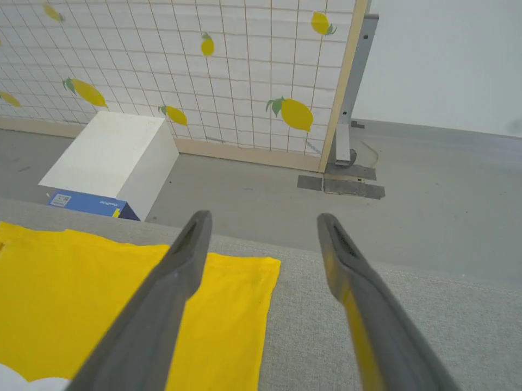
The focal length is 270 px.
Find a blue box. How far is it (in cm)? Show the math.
Location: (87, 204)
Edges: (51, 196), (133, 211)
Apparent size = sqrt((133 - 51)**2 + (211 - 196)**2) = 83 px
Real size ~ 19.0 cm
Depth = focal length * real size / apparent size = 270 * 19.0 / 83 = 61.8 cm
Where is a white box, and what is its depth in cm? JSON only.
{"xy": [113, 155], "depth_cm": 68.7}
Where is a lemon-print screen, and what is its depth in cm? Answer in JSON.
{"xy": [179, 70], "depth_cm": 63.3}
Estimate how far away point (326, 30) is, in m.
0.499
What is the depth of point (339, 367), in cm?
22.1
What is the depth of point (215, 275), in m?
0.280
